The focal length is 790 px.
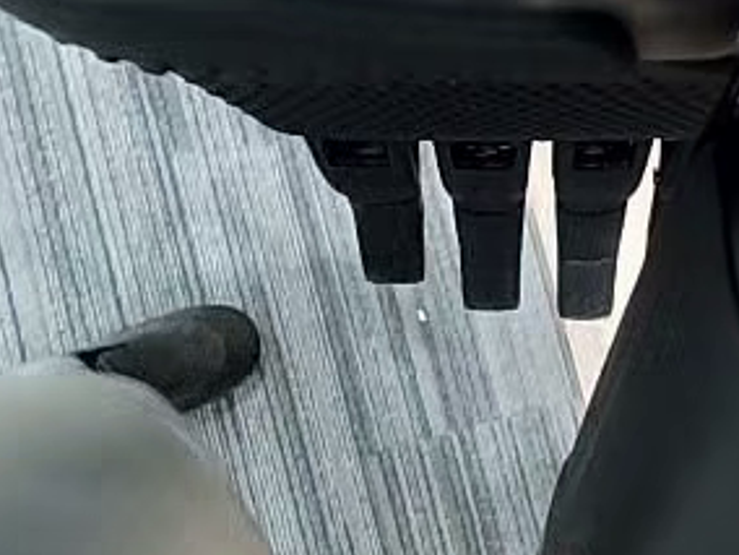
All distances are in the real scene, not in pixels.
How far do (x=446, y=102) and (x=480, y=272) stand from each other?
0.10 meters

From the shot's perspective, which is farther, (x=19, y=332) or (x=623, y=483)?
(x=19, y=332)

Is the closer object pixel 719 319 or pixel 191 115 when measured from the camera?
pixel 719 319

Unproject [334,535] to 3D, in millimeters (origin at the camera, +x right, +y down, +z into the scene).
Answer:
(-24, 199, 632)

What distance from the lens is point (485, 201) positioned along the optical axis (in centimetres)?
15.4

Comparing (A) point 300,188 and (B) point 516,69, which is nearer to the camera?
(B) point 516,69

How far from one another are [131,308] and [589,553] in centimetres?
59.0

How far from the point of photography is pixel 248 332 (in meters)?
0.63

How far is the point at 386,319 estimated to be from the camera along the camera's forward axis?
2.182ft

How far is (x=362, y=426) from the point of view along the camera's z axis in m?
0.65

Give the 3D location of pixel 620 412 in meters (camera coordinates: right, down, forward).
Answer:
(0.021, 0.012, 0.065)

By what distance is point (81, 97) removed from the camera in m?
0.65

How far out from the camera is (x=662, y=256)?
6.1 centimetres

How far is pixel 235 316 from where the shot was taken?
2.058 feet

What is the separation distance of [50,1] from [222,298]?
583mm

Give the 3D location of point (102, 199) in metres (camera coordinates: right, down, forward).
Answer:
(-0.186, -0.056, 0.638)

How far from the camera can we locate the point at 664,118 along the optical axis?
0.08 m

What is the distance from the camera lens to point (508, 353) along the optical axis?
68.3cm

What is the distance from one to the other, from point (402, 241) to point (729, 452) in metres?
0.12

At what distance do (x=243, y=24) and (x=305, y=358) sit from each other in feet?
1.93
